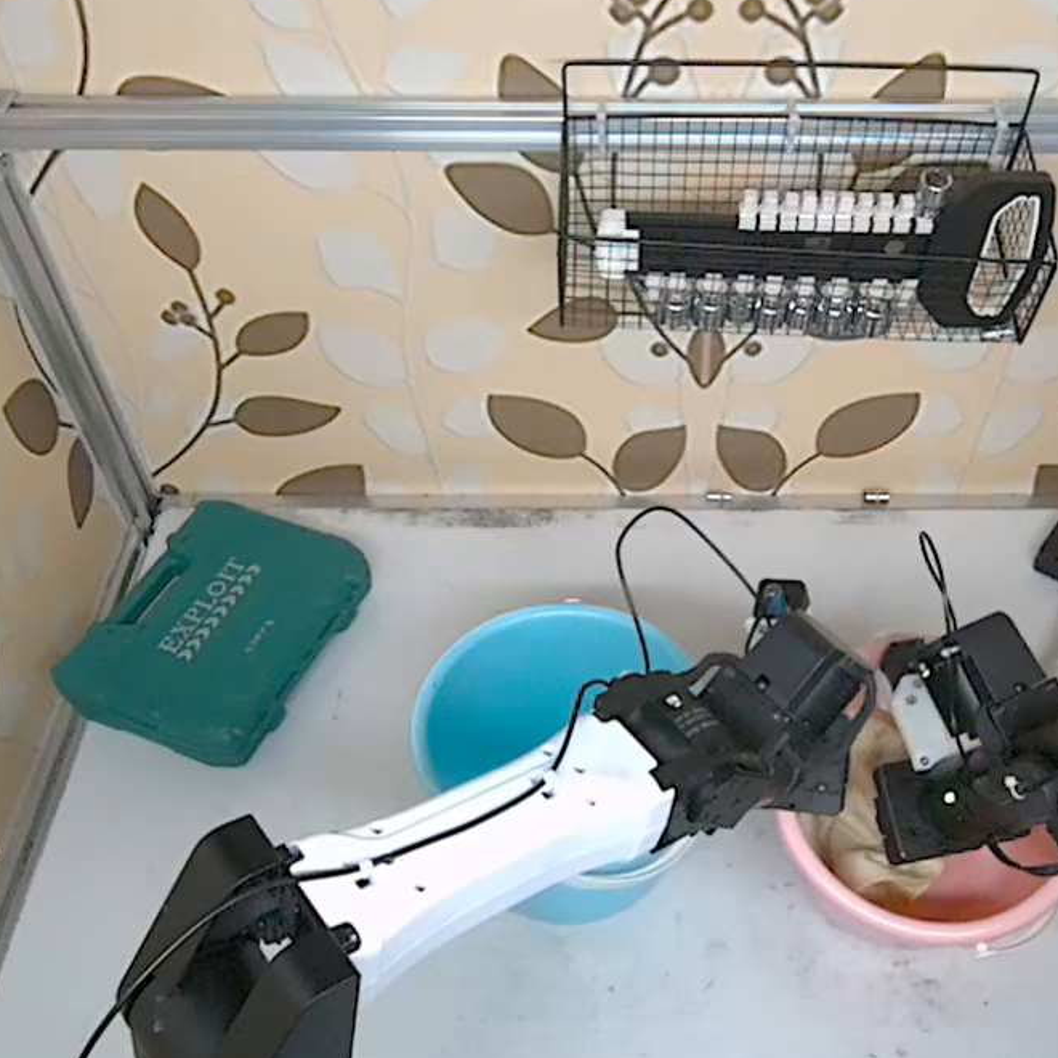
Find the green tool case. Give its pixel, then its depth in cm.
(210, 643), 104.4 cm
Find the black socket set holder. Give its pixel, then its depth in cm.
(964, 250), 84.6 cm
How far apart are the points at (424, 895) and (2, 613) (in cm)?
71.0
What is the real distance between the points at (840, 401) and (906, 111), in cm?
30.5
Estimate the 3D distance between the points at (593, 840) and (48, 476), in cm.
82.8
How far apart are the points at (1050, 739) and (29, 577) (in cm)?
89.6
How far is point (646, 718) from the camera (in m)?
0.595
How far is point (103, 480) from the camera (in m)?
1.208
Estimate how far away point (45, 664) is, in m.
1.029
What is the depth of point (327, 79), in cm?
92.0
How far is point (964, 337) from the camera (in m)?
0.908
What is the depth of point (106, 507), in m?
1.226
